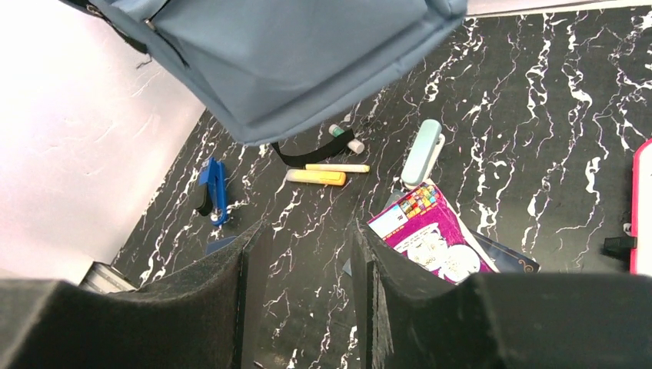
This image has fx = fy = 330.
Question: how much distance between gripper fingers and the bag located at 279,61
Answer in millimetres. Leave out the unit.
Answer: 223

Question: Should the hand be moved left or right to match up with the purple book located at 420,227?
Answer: right

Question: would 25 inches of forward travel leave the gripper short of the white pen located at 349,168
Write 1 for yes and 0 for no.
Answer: 0

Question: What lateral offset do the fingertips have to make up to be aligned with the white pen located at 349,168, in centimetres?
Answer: right by 5.1

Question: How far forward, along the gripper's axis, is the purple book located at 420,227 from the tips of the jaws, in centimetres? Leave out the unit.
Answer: 15.8

